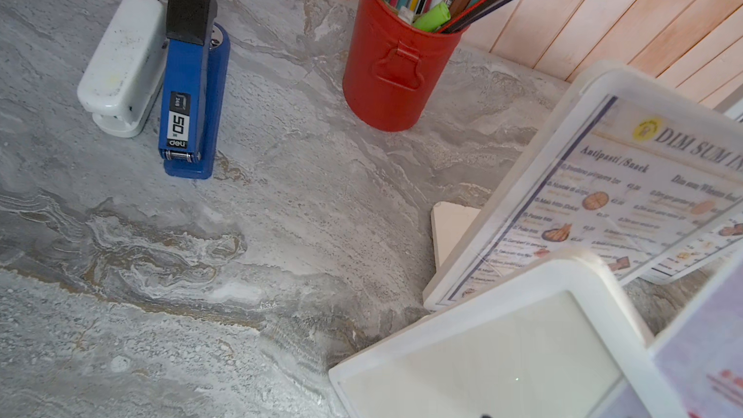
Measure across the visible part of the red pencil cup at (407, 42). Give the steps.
Real span ≈ 8.7 cm
Opposite edges: (352, 33), (453, 51)
Apparent span = √((453 - 352)² + (51 - 33)²) = 103 px
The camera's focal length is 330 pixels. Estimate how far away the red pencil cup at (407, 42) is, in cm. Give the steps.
Depth = focal length · real span / apparent span = 330 · 8.7 / 103 = 27.9 cm
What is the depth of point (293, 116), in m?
0.314
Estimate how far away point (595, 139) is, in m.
0.168
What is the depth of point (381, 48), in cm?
26.4
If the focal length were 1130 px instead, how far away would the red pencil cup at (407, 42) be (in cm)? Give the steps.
Depth = focal length · real span / apparent span = 1130 · 8.7 / 103 = 95.4 cm
